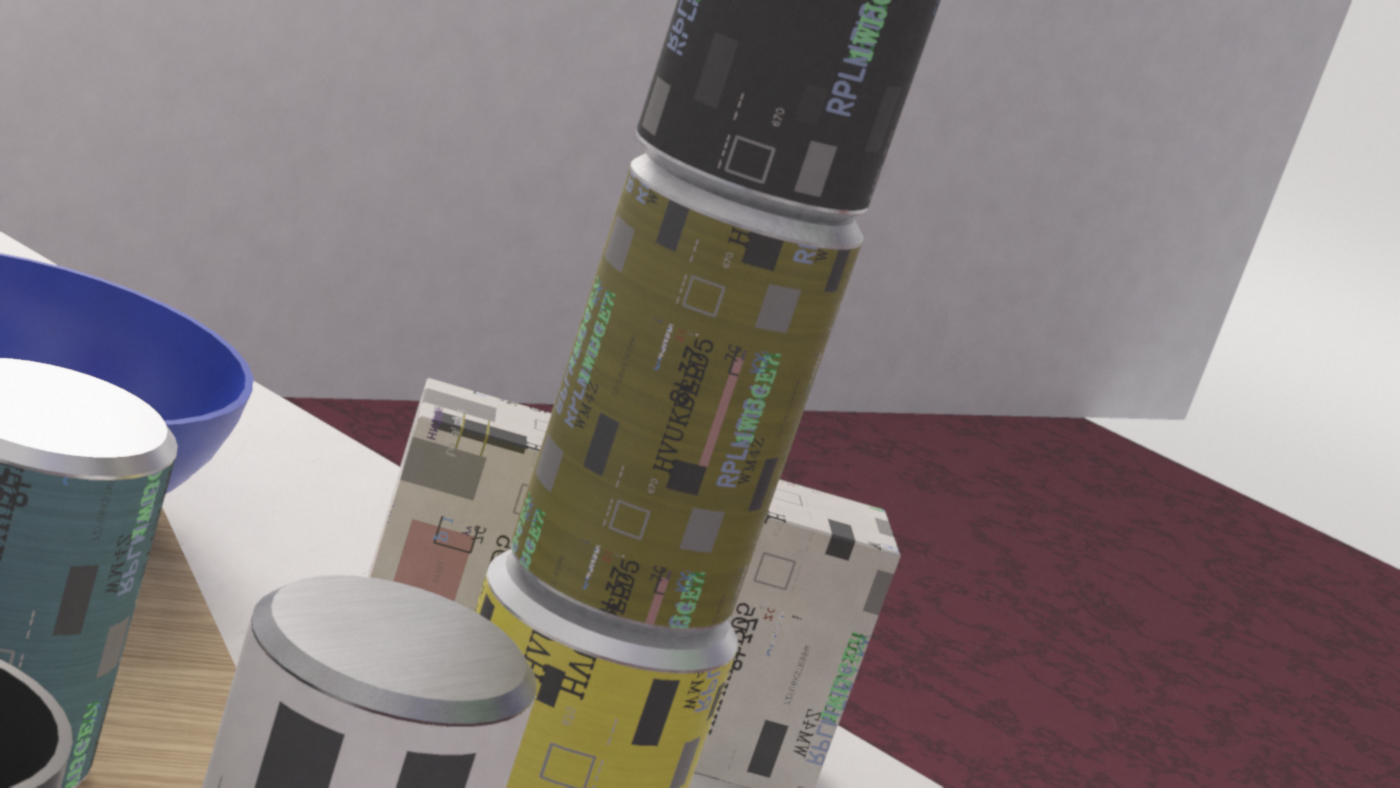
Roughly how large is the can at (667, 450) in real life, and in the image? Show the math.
Physical size: about 12.0 cm
Edges: (612, 625), (745, 205)
Size in the image = sqrt((745 - 612)^2 + (625 - 205)^2) = 441 px
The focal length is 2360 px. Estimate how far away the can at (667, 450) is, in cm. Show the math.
Distance = focal length * physical size / size in the image = 2360 * 12.0 / 441 = 64.2 cm
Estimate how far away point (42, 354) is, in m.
0.927
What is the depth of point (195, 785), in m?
0.710
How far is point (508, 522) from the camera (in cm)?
80.0
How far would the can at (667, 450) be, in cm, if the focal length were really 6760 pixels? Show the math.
Distance = focal length * physical size / size in the image = 6760 * 12.0 / 441 = 183.9 cm
